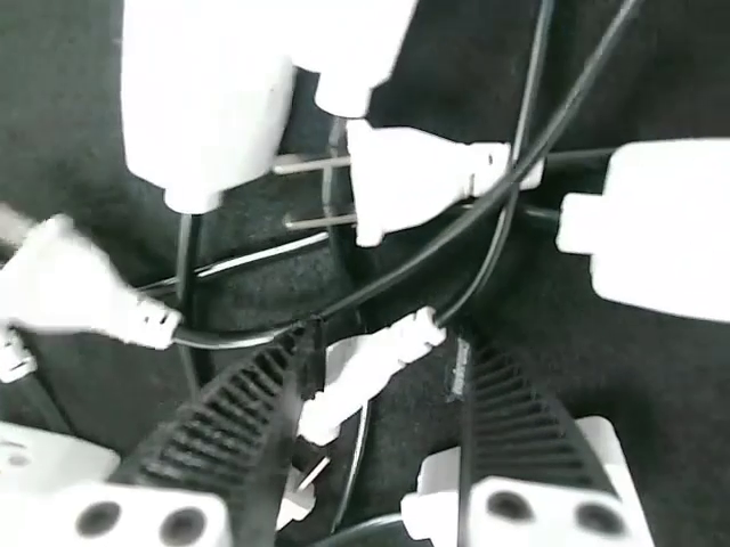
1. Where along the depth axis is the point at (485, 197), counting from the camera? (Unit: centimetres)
The point at (485, 197) sits about 10.5 centimetres away.
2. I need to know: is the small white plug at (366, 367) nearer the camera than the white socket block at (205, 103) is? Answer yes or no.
No
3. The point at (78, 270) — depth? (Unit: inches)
About 5.0 inches from the camera.
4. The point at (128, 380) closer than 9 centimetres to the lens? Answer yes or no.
No
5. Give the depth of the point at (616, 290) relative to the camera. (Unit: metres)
I'd say 0.101 metres.
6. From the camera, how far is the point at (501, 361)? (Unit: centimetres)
Its depth is about 11.0 centimetres.
